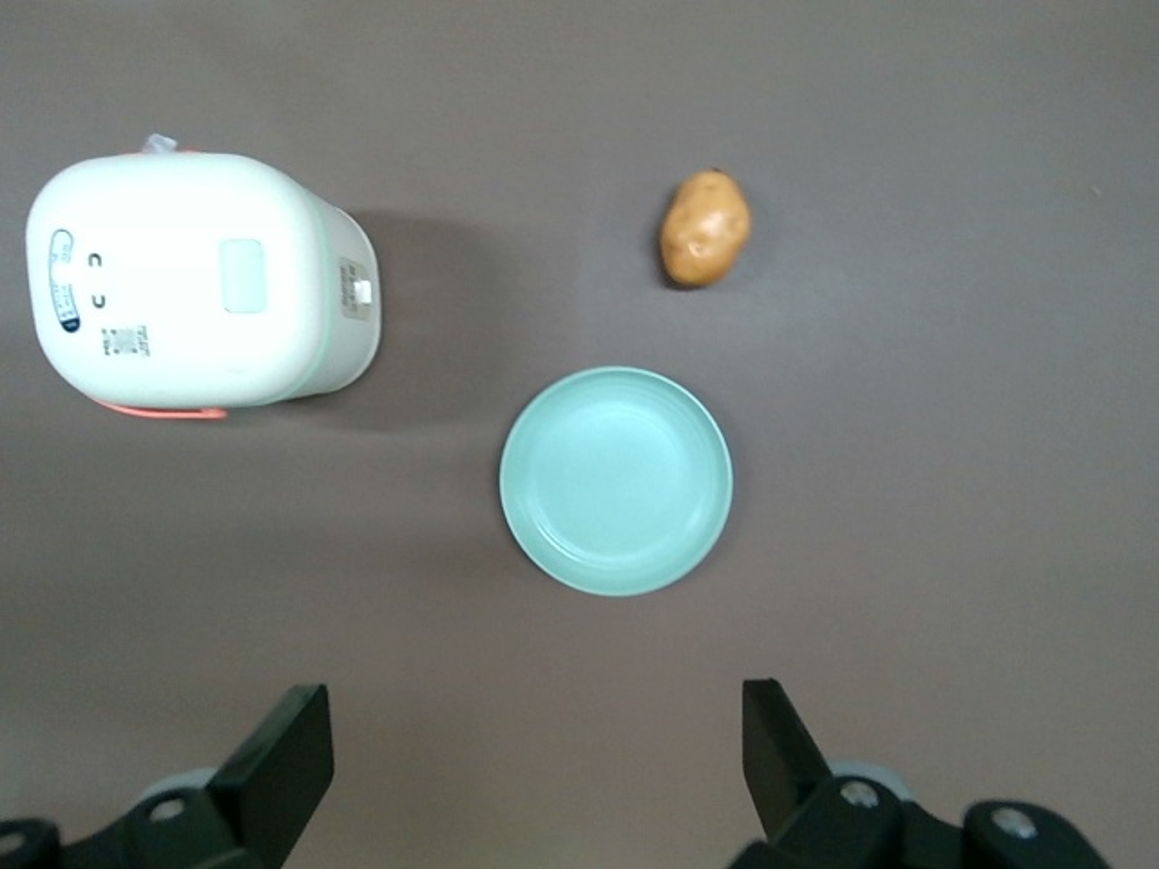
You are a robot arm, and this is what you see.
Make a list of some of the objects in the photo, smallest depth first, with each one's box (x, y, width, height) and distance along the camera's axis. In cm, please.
1. white rice cooker: [27, 136, 355, 280]; 42.8 cm
2. brown potato: [661, 168, 91, 118]; 54.1 cm
3. turquoise plate: [500, 368, 233, 228]; 61.2 cm

